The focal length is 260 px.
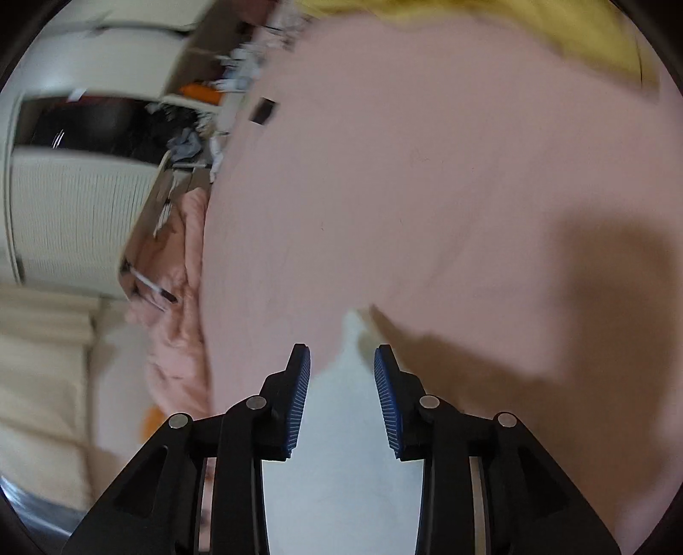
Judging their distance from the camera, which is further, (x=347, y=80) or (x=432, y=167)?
(x=347, y=80)

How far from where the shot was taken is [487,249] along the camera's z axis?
0.117 metres

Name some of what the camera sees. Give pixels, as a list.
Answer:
- yellow cloth (546, 17)

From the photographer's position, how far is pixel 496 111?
4.27 inches

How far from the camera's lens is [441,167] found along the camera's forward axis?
14.2 centimetres

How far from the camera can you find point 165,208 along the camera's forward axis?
103.2 centimetres

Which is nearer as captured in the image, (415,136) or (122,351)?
(415,136)

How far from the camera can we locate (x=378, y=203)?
183mm

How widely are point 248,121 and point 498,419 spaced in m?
0.860

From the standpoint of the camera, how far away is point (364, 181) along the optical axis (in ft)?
0.649

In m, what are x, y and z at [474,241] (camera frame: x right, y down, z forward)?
(0.070, -0.023, 0.123)

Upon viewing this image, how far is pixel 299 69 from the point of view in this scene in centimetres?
38.5

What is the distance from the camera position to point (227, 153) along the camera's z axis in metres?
0.814

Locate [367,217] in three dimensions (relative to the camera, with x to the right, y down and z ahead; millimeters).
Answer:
(20, -51, 191)

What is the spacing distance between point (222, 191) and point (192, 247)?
11.12 inches

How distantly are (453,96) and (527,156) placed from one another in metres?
0.075

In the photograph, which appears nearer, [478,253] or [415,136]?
[478,253]

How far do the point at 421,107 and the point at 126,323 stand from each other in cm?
186.7
